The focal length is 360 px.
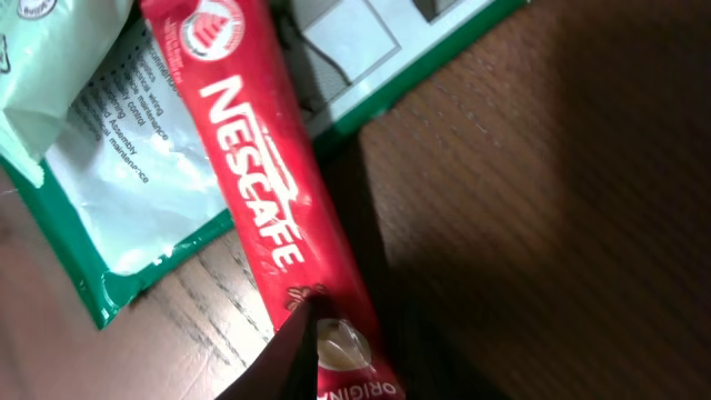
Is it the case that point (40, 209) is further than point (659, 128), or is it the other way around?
point (40, 209)

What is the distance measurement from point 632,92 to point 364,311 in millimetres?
86

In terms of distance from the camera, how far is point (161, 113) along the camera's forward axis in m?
0.097

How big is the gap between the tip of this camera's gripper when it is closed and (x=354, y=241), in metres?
0.024

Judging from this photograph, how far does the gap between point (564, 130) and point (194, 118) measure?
0.093 m

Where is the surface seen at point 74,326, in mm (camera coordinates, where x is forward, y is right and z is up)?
(119, -93, -43)

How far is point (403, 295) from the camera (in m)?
0.100

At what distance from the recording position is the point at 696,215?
8.8cm

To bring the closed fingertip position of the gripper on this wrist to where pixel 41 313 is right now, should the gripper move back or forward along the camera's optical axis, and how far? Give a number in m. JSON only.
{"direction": "forward", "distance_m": 0.027}

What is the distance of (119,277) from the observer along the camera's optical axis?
0.105 metres

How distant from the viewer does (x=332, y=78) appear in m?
0.091

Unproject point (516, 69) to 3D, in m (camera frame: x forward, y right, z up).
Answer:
(0.094, 0.043, 0.034)

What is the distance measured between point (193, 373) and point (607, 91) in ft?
0.466

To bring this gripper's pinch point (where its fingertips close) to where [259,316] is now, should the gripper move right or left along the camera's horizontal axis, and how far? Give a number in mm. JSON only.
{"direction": "left", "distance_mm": 28}

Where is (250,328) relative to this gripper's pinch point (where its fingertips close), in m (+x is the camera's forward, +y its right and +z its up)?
(0.014, -0.030, -0.004)

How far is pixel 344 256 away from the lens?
0.287 ft

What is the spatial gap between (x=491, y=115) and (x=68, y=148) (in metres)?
0.120

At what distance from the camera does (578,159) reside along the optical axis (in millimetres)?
92

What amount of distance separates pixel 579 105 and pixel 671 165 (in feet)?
0.086

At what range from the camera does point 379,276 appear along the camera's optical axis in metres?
0.101

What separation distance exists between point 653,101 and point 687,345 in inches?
2.39

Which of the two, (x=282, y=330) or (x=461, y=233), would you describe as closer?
(x=282, y=330)

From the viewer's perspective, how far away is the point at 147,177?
0.101 m

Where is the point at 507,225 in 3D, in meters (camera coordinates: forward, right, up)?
(0.095, 0.041, -0.007)

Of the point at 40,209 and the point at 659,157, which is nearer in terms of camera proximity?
the point at 659,157
